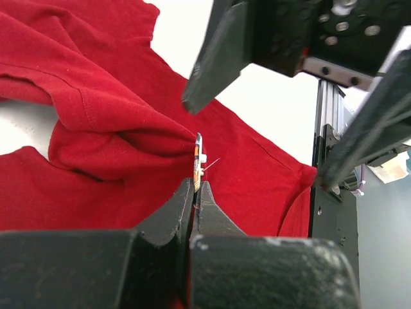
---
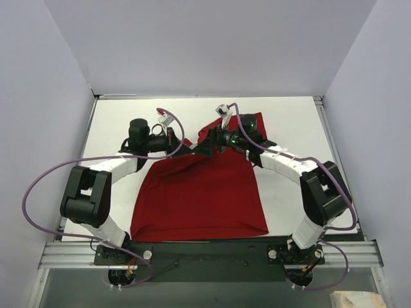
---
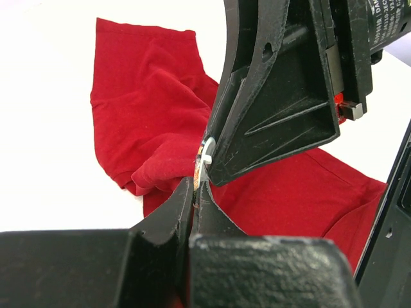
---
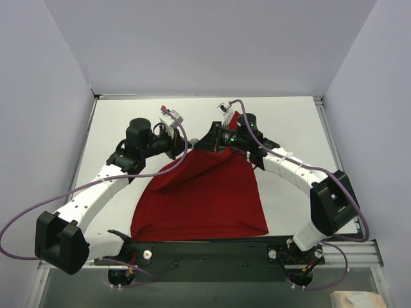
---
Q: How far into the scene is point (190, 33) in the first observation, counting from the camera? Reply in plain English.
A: The depth at point (190, 33) in the first observation is 0.456 metres.
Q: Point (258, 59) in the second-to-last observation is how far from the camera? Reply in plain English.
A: Along the camera's viewing axis, point (258, 59) in the second-to-last observation is 0.125 metres out.
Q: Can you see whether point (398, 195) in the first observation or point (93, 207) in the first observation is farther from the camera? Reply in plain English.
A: When point (398, 195) in the first observation and point (93, 207) in the first observation are compared by camera distance, the farther is point (398, 195) in the first observation.
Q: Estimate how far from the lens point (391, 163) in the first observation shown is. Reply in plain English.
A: As far as I can tell, point (391, 163) in the first observation shown is 0.641 metres from the camera.
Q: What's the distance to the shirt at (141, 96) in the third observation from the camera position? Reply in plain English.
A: The shirt at (141, 96) in the third observation has a depth from the camera of 0.422 metres.
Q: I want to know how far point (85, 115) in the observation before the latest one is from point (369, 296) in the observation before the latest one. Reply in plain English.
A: Measured in 3D, the distance from point (85, 115) in the observation before the latest one to point (369, 296) in the observation before the latest one is 0.511 metres.
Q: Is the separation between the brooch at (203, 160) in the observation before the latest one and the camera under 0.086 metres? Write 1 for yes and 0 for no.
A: 0
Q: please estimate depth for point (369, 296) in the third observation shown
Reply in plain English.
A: Looking through the camera, point (369, 296) in the third observation shown is about 0.368 metres away.
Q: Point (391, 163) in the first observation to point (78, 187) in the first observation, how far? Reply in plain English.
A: The vector from point (391, 163) in the first observation to point (78, 187) in the first observation has a length of 0.722 metres.
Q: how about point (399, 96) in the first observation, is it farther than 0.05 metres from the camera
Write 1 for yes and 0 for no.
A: 1
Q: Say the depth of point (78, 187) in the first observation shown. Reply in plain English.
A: Looking through the camera, point (78, 187) in the first observation shown is about 0.253 metres away.
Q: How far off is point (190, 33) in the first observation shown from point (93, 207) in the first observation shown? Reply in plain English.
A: The distance of point (93, 207) in the first observation shown from point (190, 33) in the first observation shown is about 0.351 metres.
